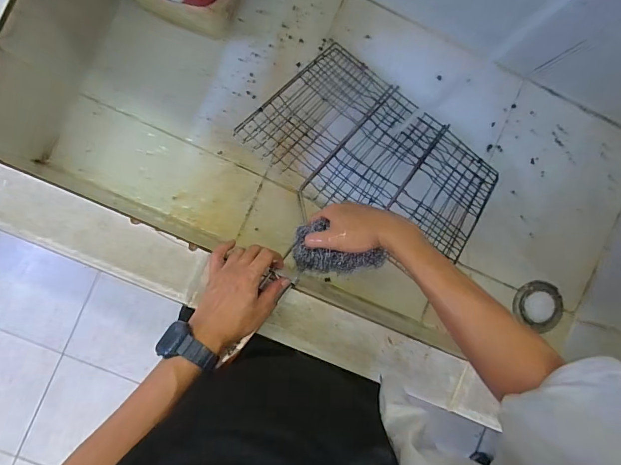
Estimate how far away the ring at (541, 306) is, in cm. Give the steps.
Edges: (539, 280), (539, 333)
Physical span ~ 10.9 cm
Span in the image = 333 - 280 = 53 px
Focal length ~ 370 px
Depth = focal length * physical span / span in the image = 370 * 10.9 / 53 = 76.1 cm
